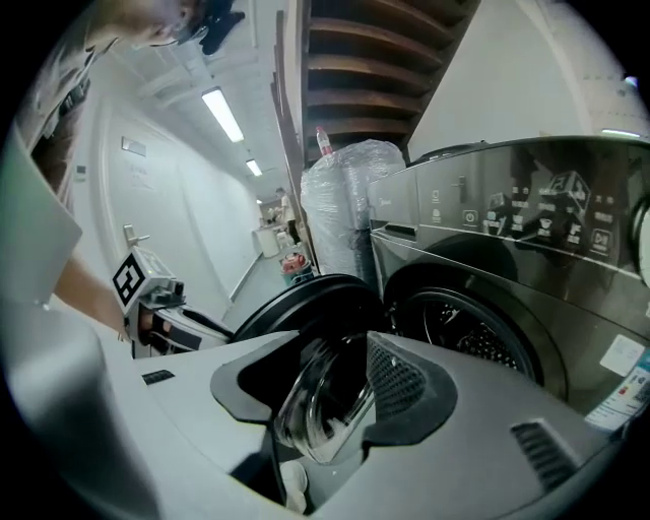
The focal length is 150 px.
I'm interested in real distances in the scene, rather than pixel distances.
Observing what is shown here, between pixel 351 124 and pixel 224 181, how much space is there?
8.452 feet

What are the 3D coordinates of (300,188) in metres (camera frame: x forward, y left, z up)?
(1.415, 0.315, 0.714)

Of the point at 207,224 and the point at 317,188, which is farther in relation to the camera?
the point at 207,224

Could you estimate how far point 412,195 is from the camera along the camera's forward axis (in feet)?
0.70

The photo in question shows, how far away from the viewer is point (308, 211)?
0.99 metres

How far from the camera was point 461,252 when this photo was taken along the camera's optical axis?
0.515ft

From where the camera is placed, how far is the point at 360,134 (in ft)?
4.05

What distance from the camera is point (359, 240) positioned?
0.71 metres

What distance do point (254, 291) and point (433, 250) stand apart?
2.17 m

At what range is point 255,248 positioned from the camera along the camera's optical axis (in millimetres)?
3497

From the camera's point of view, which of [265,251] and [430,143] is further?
[265,251]

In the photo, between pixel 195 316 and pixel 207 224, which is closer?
pixel 195 316

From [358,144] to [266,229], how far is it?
3.41 metres

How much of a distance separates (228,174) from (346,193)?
3334 mm

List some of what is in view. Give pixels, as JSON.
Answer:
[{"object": "clear glass bowl", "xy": [325, 391]}]

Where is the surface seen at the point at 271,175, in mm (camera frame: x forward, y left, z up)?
(4042, 1793, 2543)

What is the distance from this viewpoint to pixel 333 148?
1.34 metres

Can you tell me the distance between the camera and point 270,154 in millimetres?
3239
